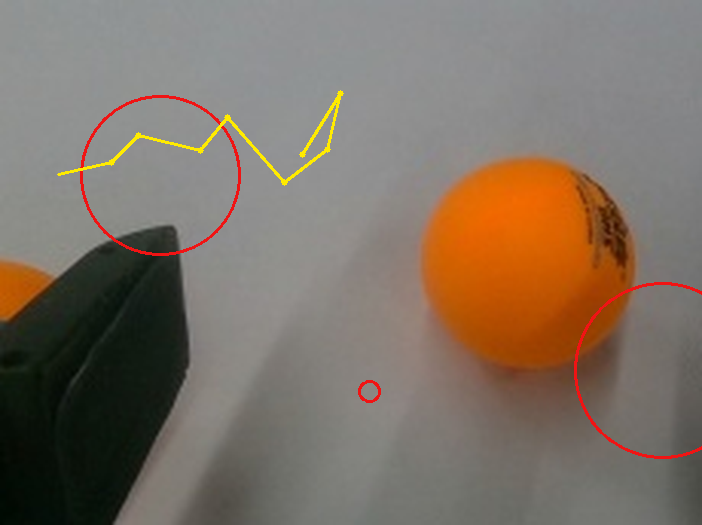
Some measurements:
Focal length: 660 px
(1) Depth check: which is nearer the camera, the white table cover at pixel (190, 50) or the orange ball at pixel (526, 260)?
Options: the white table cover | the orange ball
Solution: the orange ball
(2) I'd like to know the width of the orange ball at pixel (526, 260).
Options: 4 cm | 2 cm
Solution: 4 cm
